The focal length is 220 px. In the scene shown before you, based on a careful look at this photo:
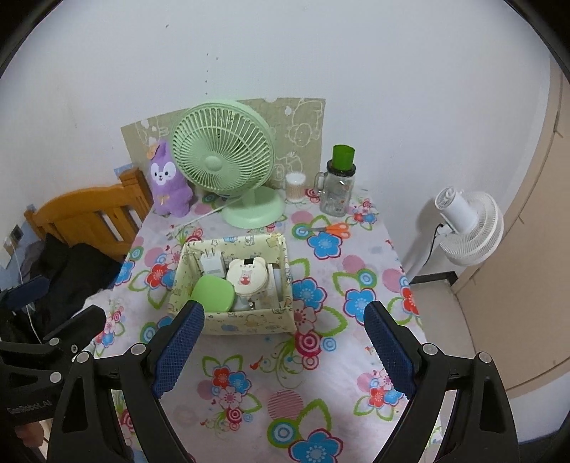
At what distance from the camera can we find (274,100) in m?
0.470

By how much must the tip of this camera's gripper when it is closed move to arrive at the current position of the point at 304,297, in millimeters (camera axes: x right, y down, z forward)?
(41, 69, 292)

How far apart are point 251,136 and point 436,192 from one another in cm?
73.6

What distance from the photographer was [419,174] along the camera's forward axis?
633mm

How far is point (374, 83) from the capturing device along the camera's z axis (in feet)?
1.391

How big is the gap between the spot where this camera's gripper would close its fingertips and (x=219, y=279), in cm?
26.9

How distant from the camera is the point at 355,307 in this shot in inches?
15.80

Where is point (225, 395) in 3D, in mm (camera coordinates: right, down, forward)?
(-97, 253, 294)

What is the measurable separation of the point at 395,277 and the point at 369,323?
1.305 feet

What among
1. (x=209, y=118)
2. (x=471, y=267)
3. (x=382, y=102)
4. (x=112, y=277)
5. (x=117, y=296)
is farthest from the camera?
(x=471, y=267)

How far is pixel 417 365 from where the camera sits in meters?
0.060

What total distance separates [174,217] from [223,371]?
463 mm

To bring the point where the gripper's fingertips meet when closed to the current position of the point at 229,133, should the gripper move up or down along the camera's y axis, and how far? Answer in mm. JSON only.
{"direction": "up", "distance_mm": 220}

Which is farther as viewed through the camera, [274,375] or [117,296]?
[117,296]

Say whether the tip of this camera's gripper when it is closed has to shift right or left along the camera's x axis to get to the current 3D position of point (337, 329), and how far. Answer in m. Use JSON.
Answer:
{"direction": "right", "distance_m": 0.098}

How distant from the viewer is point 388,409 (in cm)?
26.2

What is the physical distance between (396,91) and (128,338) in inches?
35.11

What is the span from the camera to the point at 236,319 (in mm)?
302

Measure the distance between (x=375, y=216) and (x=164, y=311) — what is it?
581 millimetres

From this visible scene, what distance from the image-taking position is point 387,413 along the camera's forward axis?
0.257 meters

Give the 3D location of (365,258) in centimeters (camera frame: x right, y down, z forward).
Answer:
(19.0, 3.5, 48.2)

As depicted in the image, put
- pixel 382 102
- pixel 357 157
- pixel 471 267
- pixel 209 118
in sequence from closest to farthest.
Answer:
1. pixel 209 118
2. pixel 382 102
3. pixel 357 157
4. pixel 471 267

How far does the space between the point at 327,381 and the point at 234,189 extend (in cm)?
40.4

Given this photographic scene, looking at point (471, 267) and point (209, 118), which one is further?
point (471, 267)

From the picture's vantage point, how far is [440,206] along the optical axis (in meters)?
0.576

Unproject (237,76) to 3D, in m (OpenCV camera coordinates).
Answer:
(-0.113, -0.409, 0.413)

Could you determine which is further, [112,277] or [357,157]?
[112,277]
